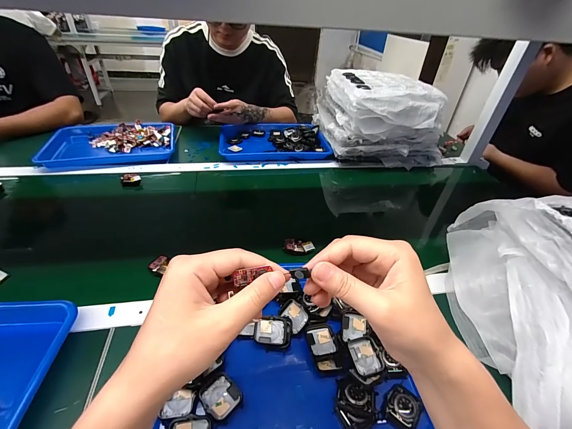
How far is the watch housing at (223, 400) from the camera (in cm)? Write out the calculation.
Opposite edges: (233, 381), (205, 411)
Real size: about 4.6 cm
Apparent size = sqrt((233 - 205)^2 + (411 - 381)^2) = 41 px
Focal length: about 280 px
Depth = focal length * real size / apparent size = 280 * 4.6 / 41 = 31.4 cm
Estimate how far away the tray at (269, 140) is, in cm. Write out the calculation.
Opposite edges: (218, 143), (329, 144)
Real size: about 34.4 cm
Apparent size = sqrt((329 - 218)^2 + (144 - 143)^2) = 111 px
Depth = focal length * real size / apparent size = 280 * 34.4 / 111 = 86.8 cm
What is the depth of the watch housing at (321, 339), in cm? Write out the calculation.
Opposite edges: (318, 326), (324, 356)
Real size: about 4.0 cm
Apparent size = sqrt((324 - 318)^2 + (356 - 326)^2) = 31 px
Depth = focal length * real size / apparent size = 280 * 4.0 / 31 = 36.1 cm
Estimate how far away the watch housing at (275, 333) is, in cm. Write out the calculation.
Opposite edges: (253, 333), (291, 333)
Real size: about 5.0 cm
Apparent size = 291 - 253 = 38 px
Depth = focal length * real size / apparent size = 280 * 5.0 / 38 = 36.8 cm
